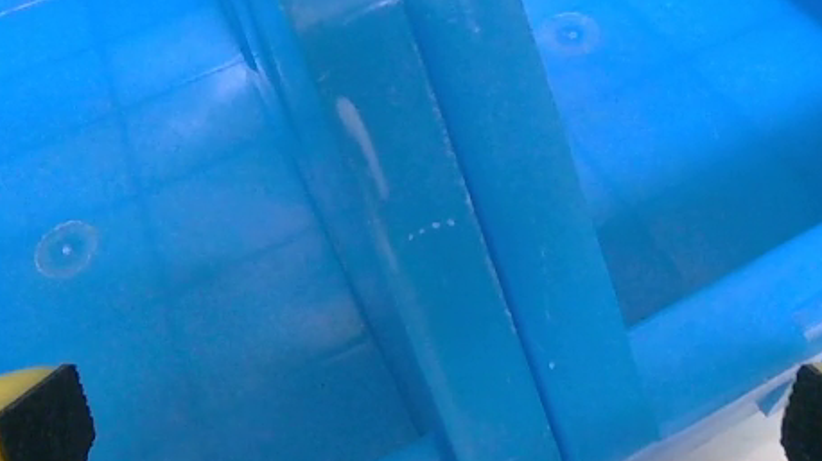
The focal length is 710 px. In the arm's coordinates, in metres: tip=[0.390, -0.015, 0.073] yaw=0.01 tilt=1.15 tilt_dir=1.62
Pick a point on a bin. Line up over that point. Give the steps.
Bin: at (447, 156)
Going straight down, the gripper lands at: (430, 401)
Offset right in the image ≈ 0.005 m
Offset up in the image ≈ 0.010 m
Image right, in the arm's axes = (cos(yaw), sin(yaw)) = (cos(0.01), sin(0.01)) = (1.000, 0.010)
Image up, in the arm's axes = (-sin(yaw), cos(yaw)) = (-0.010, 1.000)
Move = offset right * image right + offset up * image up = 0.005 * (1.000, 0.010) + 0.010 * (-0.010, 1.000) = (0.005, 0.010) m
New position = tip + move = (0.390, -0.015) + (0.005, 0.010) = (0.395, -0.005) m
Distance to move = sqrt(0.005^2 + 0.010^2) = 0.011 m
Already lined up (within 0.02 m)? 0.011 < 0.02, so yes
